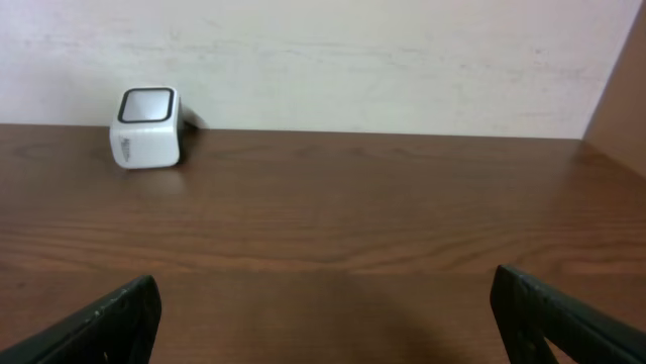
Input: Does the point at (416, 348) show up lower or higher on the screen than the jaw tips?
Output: Lower.
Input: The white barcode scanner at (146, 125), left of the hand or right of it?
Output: Left.
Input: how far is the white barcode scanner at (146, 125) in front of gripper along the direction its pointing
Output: Around 14.5in.
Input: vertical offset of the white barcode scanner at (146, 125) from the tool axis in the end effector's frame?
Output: Down by 1.9in.
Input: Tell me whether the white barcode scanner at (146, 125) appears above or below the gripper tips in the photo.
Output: Above.
